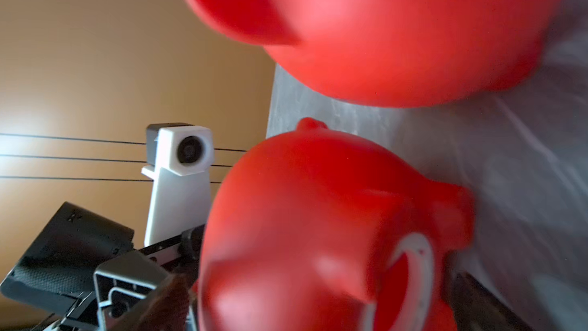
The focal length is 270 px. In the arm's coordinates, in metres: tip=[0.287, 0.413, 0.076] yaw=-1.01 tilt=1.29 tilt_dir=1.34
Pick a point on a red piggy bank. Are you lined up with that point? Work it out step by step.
Red piggy bank: pixel (332, 234)
Where the gripper would land if it went straight down: (455, 278)
Offset right in the picture ≈ 0.028 m, after correcting for the viewing angle (in raw pixels, the point is left of the landing spot)
Offset up in the picture ≈ 0.019 m
Picture right, in the arm's axes = (cos(yaw), sin(yaw)) = (cos(-1.01), sin(-1.01)) = (0.532, -0.847)
Picture up, in the arm's axes = (-sin(yaw), cos(yaw)) = (0.847, 0.532)
Move = offset right × picture right + offset up × picture up = 0.028 × (0.532, -0.847) + 0.019 × (0.847, 0.532) = (0.031, -0.014) m
Target = tip + move = (0.287, 0.413) + (0.031, -0.014) = (0.318, 0.399) m
Length of the move = √(0.031² + (-0.014)²) = 0.034 m
Lined up (within 0.02 m)? 0.034 ≥ 0.02, so no
